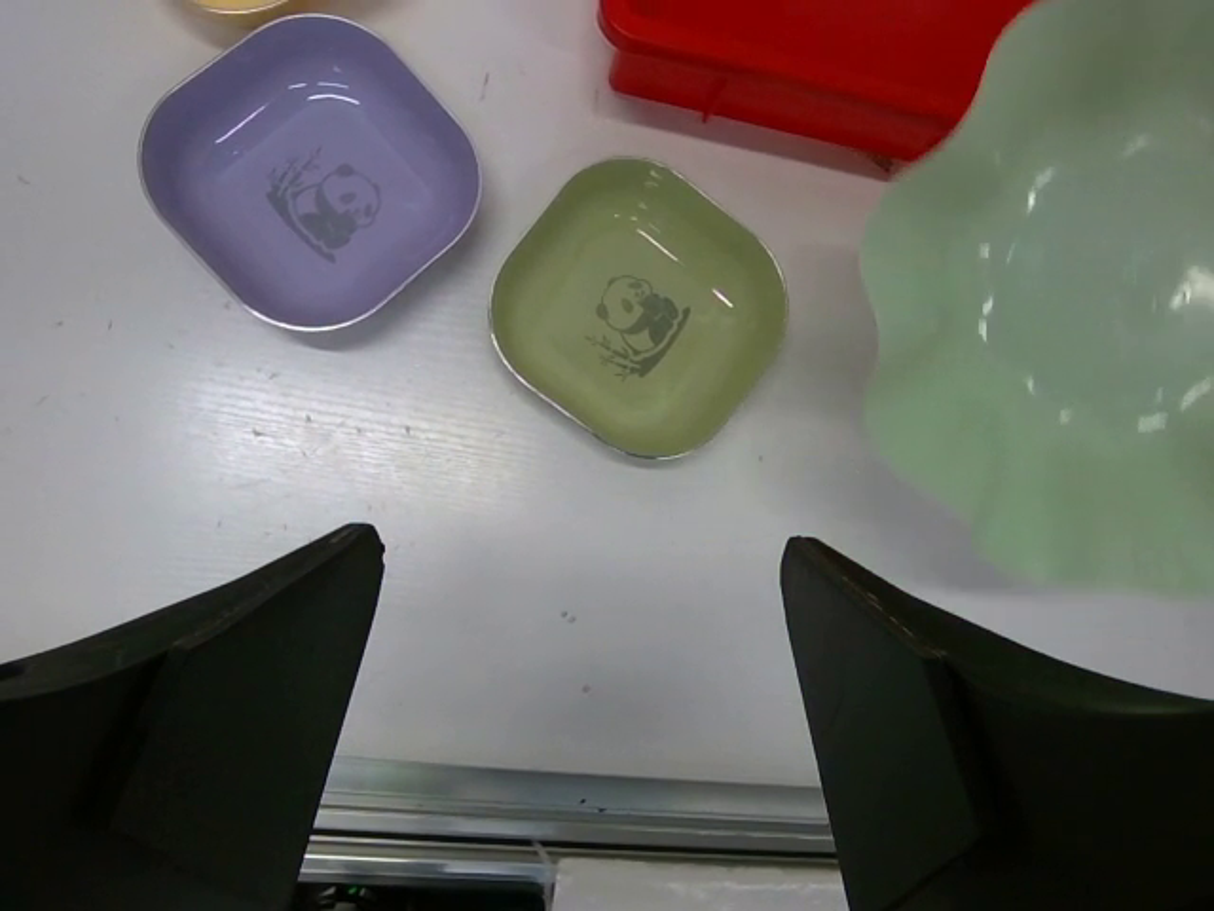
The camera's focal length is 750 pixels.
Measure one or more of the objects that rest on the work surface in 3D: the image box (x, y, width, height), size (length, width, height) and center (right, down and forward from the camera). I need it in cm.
- purple square bowl: [140, 15, 342, 315], [14.1, 13.7, 2.7], [-15.0, -14.4, 38.4] cm
- green square bowl: [491, 159, 296, 300], [14.6, 14.0, 2.0], [2.0, -8.0, 41.4] cm

